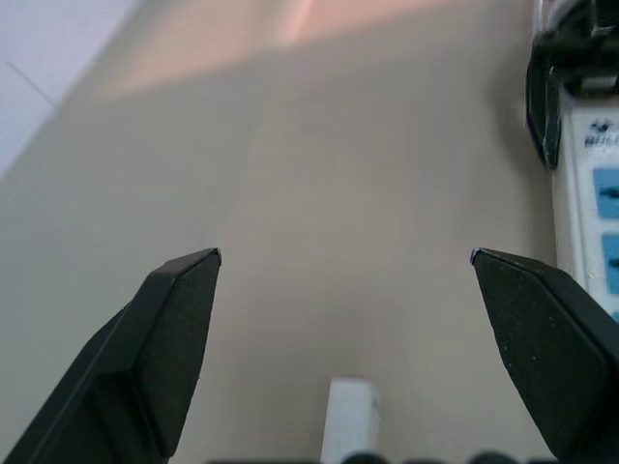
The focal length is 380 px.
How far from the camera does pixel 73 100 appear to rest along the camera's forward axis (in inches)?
23.74

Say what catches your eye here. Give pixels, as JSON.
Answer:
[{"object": "small white block", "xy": [348, 420]}]

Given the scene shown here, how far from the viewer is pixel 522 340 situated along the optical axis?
0.261ft

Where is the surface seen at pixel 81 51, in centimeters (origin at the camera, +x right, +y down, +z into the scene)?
(-36.7, -29.6, 61.0)

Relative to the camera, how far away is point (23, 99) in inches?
21.38

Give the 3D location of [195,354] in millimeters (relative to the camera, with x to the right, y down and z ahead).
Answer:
(-24, 26, 82)

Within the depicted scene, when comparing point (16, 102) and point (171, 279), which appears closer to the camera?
point (171, 279)

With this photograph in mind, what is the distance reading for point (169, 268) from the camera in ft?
0.27

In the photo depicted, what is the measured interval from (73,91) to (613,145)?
2.283 feet

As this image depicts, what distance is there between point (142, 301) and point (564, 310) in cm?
7.5

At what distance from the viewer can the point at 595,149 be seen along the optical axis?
208mm

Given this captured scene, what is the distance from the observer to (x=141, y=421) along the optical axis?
6.4 cm

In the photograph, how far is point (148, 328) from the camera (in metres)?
0.06

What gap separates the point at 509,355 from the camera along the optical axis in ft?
0.28

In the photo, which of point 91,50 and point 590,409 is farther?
point 91,50

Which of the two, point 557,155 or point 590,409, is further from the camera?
point 557,155
